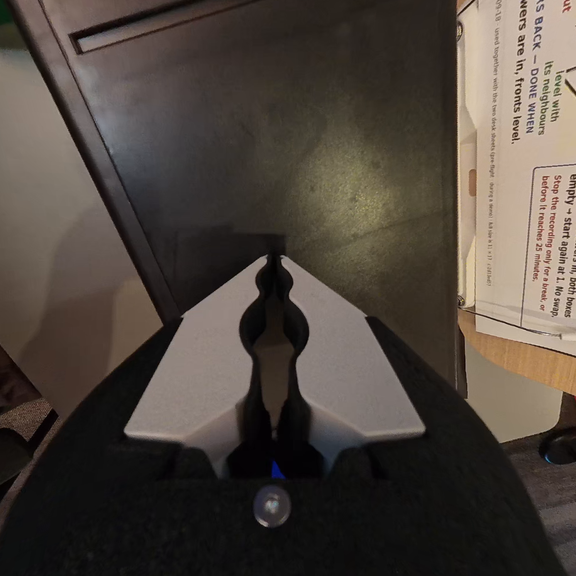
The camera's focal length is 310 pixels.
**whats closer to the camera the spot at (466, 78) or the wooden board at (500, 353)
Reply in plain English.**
Of the spot at (466, 78) and the wooden board at (500, 353), the camera is closer to the spot at (466, 78).

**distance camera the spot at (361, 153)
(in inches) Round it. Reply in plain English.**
The spot at (361, 153) has a depth from the camera of 5 inches.

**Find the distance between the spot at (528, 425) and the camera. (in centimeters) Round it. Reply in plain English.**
Seen from the camera, the spot at (528, 425) lies at a depth of 55 centimeters.

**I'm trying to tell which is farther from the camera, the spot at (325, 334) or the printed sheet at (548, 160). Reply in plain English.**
Seen from the camera, of the spot at (325, 334) and the printed sheet at (548, 160) the further one is the printed sheet at (548, 160).

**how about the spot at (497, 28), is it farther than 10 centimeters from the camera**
yes

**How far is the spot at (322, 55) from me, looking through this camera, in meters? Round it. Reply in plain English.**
Looking through the camera, the spot at (322, 55) is about 0.12 meters away.

